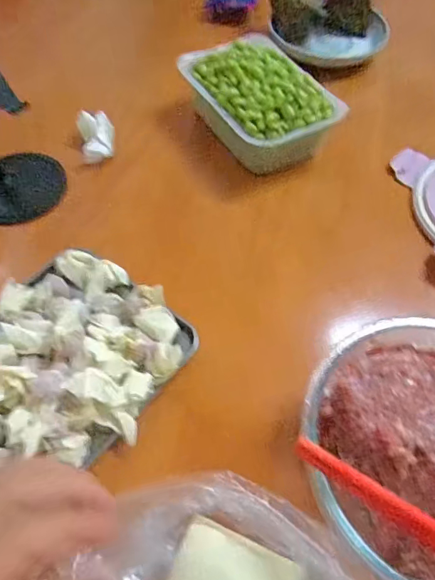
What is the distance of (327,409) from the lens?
0.297 meters

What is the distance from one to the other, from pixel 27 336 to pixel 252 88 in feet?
1.056

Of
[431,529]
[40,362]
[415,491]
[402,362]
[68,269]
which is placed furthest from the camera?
[68,269]

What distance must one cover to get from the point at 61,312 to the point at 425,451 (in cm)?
26.3

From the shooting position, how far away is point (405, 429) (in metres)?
0.273

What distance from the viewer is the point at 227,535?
0.919 feet

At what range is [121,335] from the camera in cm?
35.4

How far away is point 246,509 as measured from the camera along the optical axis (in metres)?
0.283

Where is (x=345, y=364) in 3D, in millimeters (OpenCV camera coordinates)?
(88, 51, 308)

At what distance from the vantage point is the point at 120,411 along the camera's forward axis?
1.033 ft

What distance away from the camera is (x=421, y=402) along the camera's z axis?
11.21 inches

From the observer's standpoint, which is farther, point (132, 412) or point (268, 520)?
point (132, 412)

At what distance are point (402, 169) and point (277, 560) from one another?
39.4cm

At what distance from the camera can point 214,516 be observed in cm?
28.4

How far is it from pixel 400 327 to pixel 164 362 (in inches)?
6.70

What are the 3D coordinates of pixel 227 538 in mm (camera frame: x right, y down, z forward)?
(6, 155, 279)

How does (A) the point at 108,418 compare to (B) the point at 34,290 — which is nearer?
(A) the point at 108,418

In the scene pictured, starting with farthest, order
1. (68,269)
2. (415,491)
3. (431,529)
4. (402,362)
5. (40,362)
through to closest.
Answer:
(68,269)
(40,362)
(402,362)
(415,491)
(431,529)

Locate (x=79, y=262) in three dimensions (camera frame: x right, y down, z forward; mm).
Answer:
(-120, -24, 392)

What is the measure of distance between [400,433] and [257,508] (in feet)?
0.327

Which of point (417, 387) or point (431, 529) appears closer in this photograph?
point (431, 529)

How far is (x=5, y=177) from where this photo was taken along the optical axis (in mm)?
463

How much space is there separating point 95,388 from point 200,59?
380mm
